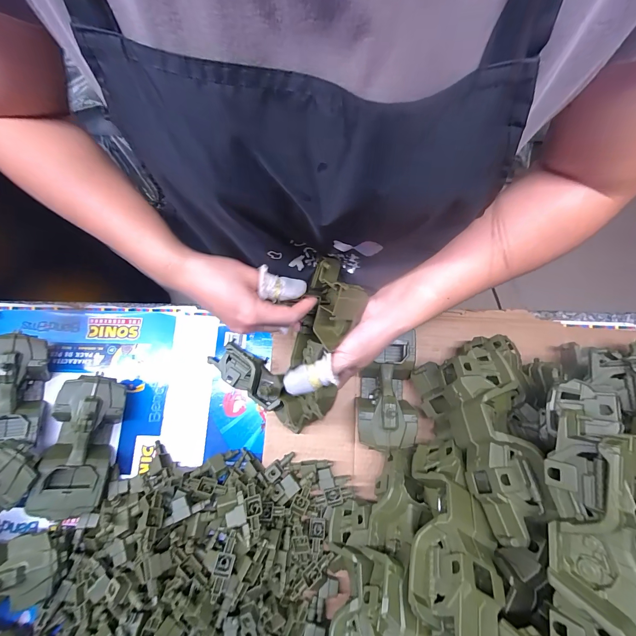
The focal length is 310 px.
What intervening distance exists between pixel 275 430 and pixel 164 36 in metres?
0.434

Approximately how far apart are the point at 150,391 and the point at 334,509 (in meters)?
0.324

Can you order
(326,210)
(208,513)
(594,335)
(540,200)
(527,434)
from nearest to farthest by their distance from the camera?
(326,210) → (540,200) → (527,434) → (208,513) → (594,335)

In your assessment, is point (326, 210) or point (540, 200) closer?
point (326, 210)

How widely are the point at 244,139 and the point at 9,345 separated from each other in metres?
0.503

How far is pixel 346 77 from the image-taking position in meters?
0.144

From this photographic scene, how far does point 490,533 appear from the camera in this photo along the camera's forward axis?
0.309 metres

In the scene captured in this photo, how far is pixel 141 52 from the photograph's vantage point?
0.142 meters

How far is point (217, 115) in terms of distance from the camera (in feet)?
0.507

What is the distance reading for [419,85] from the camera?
0.138 m

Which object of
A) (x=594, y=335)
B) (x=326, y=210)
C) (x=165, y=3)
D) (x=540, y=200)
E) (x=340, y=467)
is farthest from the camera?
(x=594, y=335)

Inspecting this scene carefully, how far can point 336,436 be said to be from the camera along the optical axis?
0.457 metres

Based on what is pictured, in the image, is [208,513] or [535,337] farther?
[535,337]

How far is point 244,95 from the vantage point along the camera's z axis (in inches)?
5.90

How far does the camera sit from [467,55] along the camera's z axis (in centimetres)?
13.0

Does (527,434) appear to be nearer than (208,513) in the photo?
Yes

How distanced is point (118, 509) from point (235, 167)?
45.6cm

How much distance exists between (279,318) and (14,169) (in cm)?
24.7

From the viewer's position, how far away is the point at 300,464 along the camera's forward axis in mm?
433

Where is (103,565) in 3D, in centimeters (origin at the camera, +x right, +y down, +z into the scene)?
(-26.0, 29.9, 37.3)

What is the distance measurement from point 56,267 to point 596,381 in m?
1.060

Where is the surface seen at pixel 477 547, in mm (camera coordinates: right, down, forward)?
(151, 216, 291)

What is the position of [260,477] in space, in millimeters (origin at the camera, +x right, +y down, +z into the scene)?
(-79, 219, 425)
